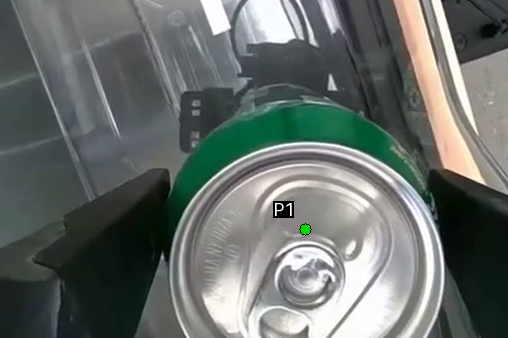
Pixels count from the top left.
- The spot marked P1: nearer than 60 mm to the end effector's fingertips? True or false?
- true
